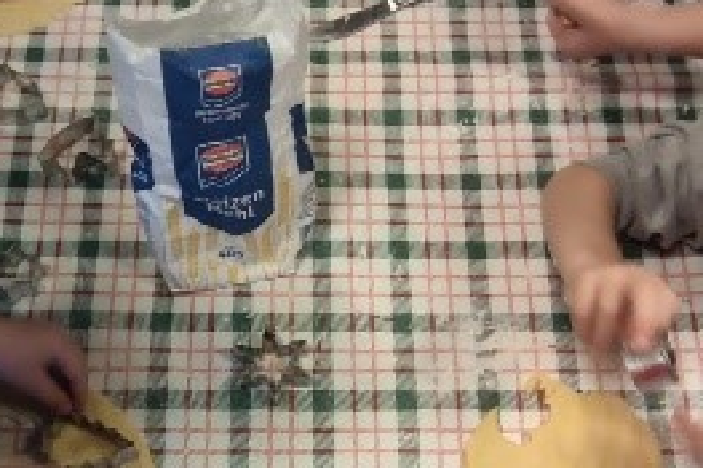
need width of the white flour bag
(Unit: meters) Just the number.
0.10
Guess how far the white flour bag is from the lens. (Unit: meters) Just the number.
1.11
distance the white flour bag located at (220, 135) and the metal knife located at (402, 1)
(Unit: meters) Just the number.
0.29
